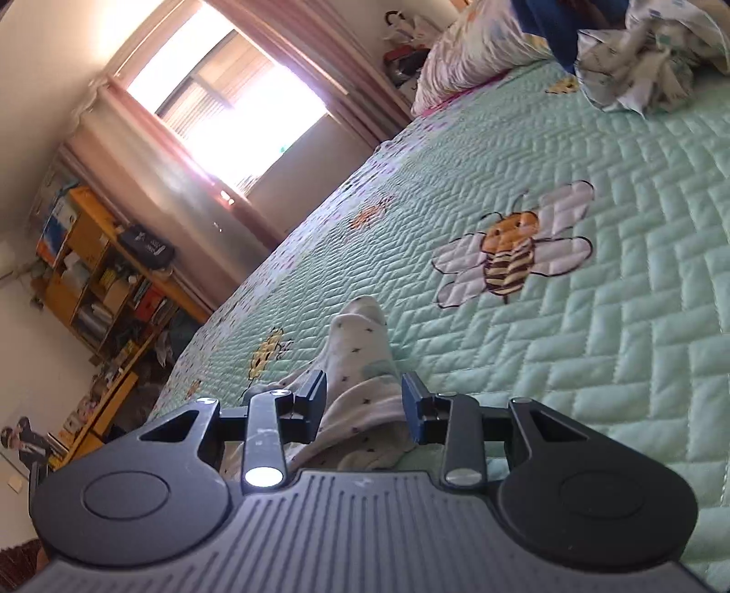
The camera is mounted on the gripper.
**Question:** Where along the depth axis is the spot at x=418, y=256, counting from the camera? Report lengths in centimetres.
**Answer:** 32.0 cm

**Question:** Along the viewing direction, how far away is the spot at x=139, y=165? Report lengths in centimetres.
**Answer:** 196.7 cm

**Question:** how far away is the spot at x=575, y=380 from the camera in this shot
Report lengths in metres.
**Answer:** 0.116 m

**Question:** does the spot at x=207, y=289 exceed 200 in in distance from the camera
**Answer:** no

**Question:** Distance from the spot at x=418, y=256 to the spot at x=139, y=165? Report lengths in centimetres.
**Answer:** 255.1 cm

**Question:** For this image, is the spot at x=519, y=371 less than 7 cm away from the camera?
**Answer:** no

